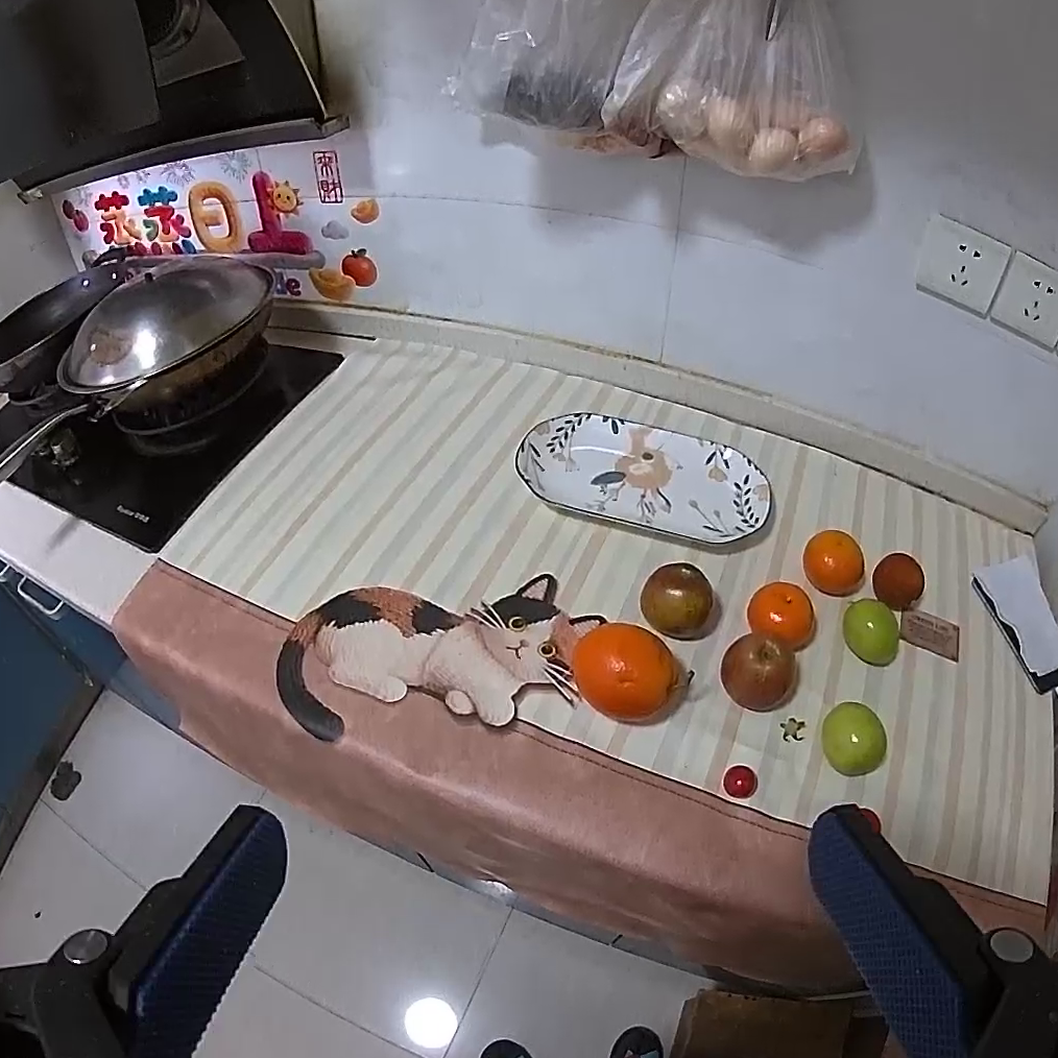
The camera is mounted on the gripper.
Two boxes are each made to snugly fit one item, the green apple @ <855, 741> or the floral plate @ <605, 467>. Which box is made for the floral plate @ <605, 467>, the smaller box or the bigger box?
the bigger box
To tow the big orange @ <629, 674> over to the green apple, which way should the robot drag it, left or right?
right
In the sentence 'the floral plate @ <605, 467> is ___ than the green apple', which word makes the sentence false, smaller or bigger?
smaller
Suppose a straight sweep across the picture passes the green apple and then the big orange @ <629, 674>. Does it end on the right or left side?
left
